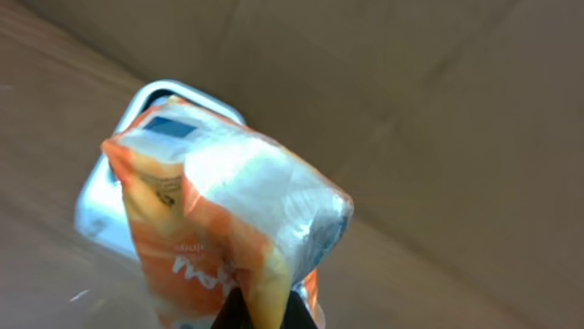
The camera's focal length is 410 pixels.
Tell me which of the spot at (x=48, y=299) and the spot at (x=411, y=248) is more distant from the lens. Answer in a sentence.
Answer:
Checking the spot at (x=48, y=299) against the spot at (x=411, y=248), the farther from the camera turns out to be the spot at (x=411, y=248).
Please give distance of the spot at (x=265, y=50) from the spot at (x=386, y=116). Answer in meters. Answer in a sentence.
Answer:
The direct distance between the spot at (x=265, y=50) and the spot at (x=386, y=116) works out to 0.111 metres.
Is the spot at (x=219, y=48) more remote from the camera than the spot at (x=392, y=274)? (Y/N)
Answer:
N
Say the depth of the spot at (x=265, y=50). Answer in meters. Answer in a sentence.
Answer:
The distance from the camera to the spot at (x=265, y=50) is 0.330 metres.
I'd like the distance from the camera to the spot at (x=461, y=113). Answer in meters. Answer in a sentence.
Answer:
Along the camera's viewing axis, the spot at (x=461, y=113) is 0.302 metres out.
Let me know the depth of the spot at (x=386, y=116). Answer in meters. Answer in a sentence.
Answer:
The range from the camera to the spot at (x=386, y=116) is 0.332 metres.
